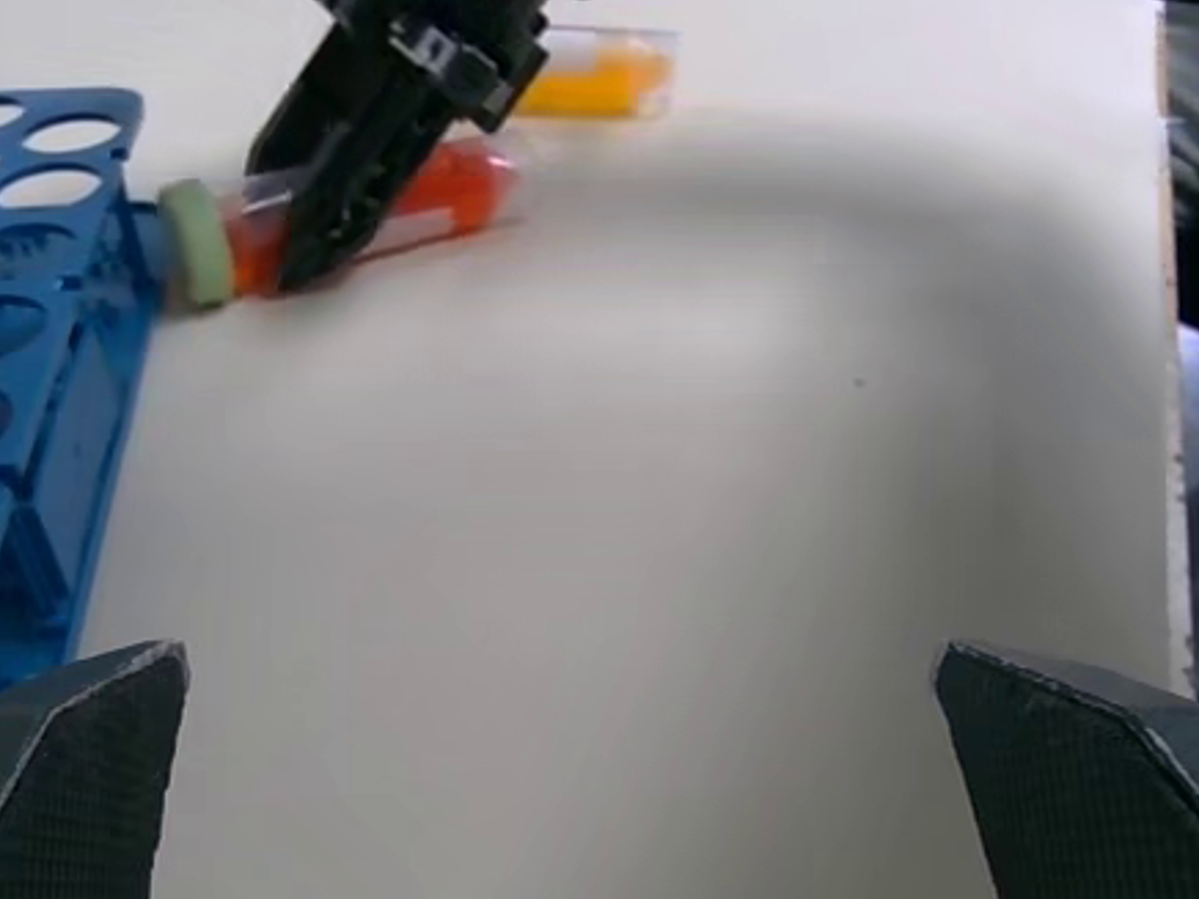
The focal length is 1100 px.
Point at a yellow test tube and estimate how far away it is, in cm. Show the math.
Position in the image: (598, 83)
Edges: (592, 118), (596, 27)
Span in the image = √((596 − 592)² + (118 − 27)²) = 91 px
Actual span ≈ 3.3 cm
Depth = focal length × actual span ÷ span in the image = 1100 × 3.3 ÷ 91 = 39.9 cm
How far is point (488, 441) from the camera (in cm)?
27.7
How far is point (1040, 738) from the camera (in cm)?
8.3
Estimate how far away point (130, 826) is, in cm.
8.8
